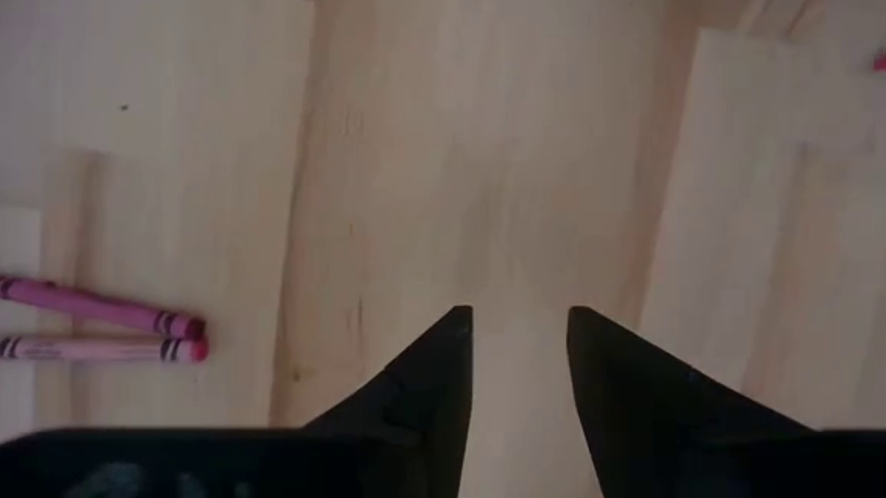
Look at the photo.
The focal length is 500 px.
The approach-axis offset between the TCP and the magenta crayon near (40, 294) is 72 mm.
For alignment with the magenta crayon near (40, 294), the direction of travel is left.
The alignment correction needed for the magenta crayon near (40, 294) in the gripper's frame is 178 mm to the left and 26 mm down.
